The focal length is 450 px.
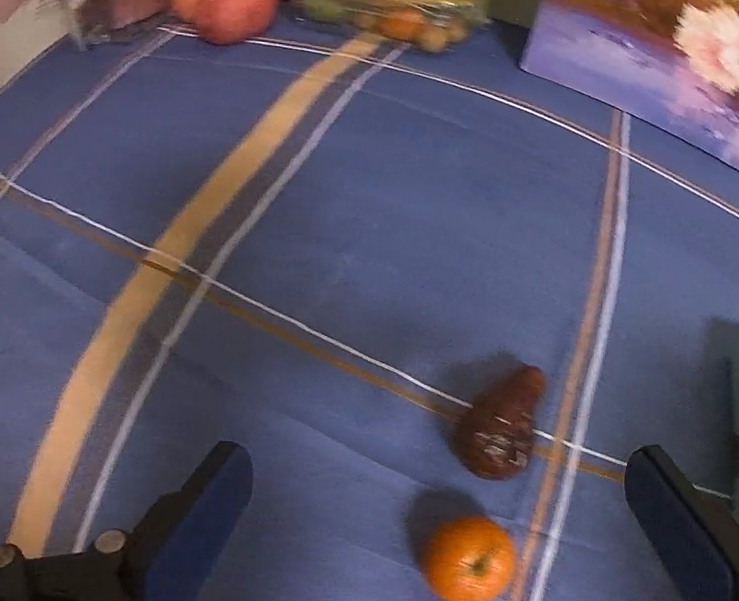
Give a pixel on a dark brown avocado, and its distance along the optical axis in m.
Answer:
(498, 422), 0.168 m

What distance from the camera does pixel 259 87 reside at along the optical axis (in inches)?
12.33

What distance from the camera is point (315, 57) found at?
0.336 metres

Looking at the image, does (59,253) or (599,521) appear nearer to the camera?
(599,521)

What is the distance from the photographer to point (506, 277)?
0.230 metres

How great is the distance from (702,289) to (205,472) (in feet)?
0.935

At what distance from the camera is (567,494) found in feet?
0.572

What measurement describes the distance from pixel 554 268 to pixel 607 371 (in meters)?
0.064

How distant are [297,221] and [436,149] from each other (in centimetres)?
10.3

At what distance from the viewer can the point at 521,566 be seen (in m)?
0.159

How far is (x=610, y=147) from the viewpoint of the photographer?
0.950 feet

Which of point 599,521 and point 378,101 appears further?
point 378,101

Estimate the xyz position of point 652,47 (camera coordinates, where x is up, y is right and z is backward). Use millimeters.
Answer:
(211, 221, -271)

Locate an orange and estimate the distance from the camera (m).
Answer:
(467, 560), 0.140 m

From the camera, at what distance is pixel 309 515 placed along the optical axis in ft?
0.564

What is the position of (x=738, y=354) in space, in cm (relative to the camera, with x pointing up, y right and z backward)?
(-3.1, 21.3, -19.6)

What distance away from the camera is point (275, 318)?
0.713 feet

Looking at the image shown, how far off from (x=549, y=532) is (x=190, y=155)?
0.301 meters
